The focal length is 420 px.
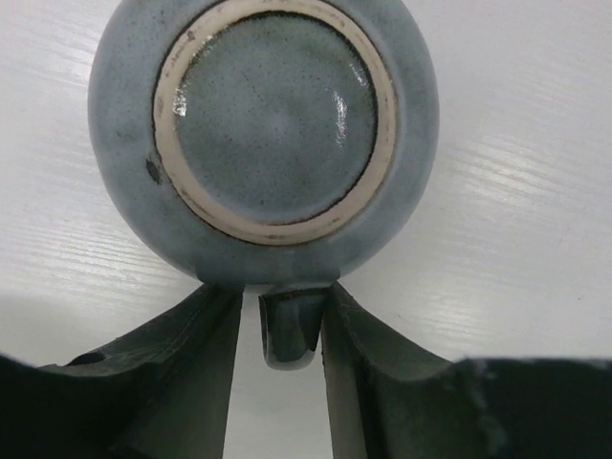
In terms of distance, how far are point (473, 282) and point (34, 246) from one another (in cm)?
19.9

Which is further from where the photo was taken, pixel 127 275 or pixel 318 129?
pixel 127 275

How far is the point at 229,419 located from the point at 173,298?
0.224 feet

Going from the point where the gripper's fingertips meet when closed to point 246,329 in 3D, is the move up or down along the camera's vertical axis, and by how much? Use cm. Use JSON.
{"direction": "down", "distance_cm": 2.8}

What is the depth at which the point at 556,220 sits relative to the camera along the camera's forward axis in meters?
0.203

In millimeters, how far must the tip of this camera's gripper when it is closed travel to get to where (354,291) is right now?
58

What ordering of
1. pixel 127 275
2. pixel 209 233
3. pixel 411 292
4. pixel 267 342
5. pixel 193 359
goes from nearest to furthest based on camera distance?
pixel 193 359 → pixel 209 233 → pixel 267 342 → pixel 127 275 → pixel 411 292

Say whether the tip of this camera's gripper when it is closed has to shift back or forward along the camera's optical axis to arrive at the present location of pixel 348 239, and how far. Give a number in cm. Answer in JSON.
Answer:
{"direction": "back", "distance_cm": 3.2}

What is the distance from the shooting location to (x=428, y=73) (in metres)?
0.115

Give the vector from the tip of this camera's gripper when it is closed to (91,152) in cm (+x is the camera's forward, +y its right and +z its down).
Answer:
(1.6, -7.7, -4.9)

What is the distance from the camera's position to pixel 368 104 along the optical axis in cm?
10.6

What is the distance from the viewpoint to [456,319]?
0.678 ft

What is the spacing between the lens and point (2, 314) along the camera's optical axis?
173mm

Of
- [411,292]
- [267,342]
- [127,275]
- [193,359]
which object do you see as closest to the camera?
[193,359]

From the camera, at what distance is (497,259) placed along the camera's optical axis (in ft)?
0.666

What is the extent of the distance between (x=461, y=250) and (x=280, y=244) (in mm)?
118

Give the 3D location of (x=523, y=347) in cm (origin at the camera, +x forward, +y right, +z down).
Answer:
(21.6, 11.2, 6.1)

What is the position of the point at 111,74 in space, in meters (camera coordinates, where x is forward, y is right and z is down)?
(0.100, -0.048, -0.038)

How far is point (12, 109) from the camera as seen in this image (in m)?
0.157

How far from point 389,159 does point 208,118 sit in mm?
48

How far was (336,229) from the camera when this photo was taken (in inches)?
4.51

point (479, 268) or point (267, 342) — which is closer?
point (267, 342)

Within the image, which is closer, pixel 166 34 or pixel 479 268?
pixel 166 34

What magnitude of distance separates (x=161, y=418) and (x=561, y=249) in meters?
0.206

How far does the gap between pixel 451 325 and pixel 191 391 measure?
157 mm

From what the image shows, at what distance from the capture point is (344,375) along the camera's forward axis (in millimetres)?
78

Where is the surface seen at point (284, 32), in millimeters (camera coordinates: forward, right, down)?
(98, -5, -46)
